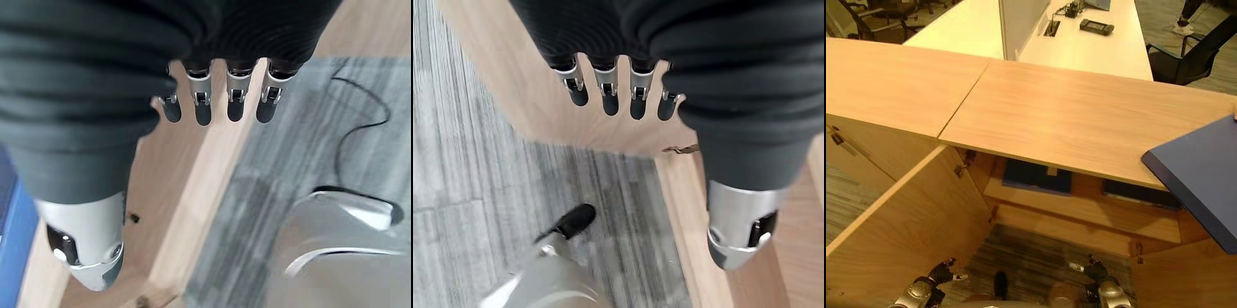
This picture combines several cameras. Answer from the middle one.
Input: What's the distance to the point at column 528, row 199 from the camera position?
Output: In this image, the depth of the point at column 528, row 199 is roughly 22.1 in.
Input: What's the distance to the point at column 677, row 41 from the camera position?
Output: In this image, the depth of the point at column 677, row 41 is roughly 2.2 in.
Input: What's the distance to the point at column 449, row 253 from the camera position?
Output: In this image, the depth of the point at column 449, row 253 is roughly 19.3 in.
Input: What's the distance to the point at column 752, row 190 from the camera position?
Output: In this image, the depth of the point at column 752, row 190 is roughly 2.7 in.
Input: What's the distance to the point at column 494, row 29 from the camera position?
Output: In this image, the depth of the point at column 494, row 29 is roughly 8.3 in.
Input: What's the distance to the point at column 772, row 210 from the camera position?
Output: In this image, the depth of the point at column 772, row 210 is roughly 2.8 in.
